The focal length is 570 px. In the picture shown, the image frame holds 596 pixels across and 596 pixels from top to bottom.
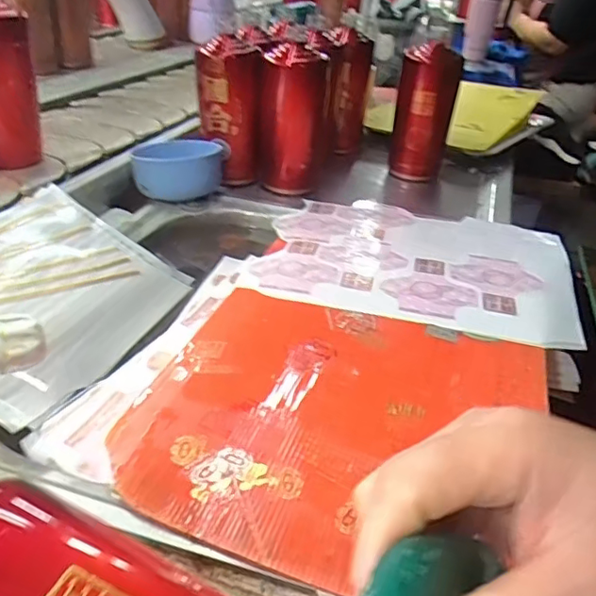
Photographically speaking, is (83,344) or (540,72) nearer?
(83,344)

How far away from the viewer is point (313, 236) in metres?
0.617

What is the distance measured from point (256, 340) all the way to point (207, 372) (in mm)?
54

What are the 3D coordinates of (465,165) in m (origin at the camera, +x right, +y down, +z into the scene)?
(0.257, -0.203, 0.871)

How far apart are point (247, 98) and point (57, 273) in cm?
29.8

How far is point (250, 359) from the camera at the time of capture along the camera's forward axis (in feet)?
1.423

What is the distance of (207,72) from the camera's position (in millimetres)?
631

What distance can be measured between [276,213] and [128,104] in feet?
1.140

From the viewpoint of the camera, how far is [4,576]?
0.551 feet

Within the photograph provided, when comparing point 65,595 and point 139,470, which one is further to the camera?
point 139,470

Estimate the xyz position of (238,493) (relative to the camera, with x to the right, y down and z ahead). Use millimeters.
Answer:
(-35, 113, 329)

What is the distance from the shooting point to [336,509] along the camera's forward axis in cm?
32.4

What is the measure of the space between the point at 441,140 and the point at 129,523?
709 millimetres

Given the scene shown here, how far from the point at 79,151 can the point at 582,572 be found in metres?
0.677

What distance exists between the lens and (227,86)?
2.082 ft

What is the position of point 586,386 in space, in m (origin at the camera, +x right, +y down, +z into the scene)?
(0.426, 0.130, 0.838)

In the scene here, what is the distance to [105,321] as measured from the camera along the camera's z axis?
1.674 feet

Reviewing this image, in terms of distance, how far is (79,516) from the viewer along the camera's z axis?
0.192 m

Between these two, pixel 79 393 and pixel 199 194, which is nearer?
pixel 79 393

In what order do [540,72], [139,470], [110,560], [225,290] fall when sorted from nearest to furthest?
[110,560], [139,470], [225,290], [540,72]

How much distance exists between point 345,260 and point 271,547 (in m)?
0.324

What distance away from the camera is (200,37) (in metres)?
1.154

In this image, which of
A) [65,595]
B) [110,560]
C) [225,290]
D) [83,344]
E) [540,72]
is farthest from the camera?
[540,72]
